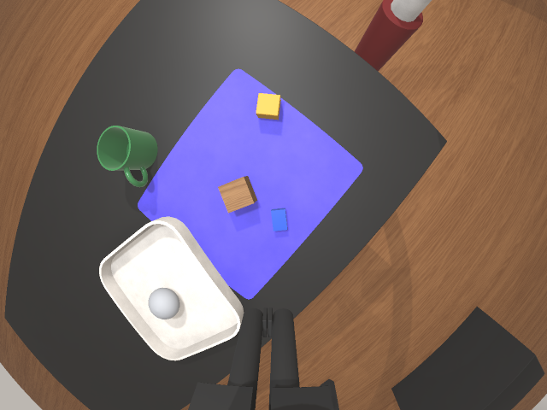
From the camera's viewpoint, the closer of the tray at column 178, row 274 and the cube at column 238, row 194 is the cube.
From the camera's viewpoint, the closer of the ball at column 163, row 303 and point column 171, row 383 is the ball at column 163, row 303.
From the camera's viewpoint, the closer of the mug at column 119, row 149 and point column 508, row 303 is the mug at column 119, row 149.
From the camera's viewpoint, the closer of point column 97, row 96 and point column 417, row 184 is point column 97, row 96.
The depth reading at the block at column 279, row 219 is 434 millimeters.
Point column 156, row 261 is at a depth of 475 millimeters.
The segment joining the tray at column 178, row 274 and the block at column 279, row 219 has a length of 230 millimeters.
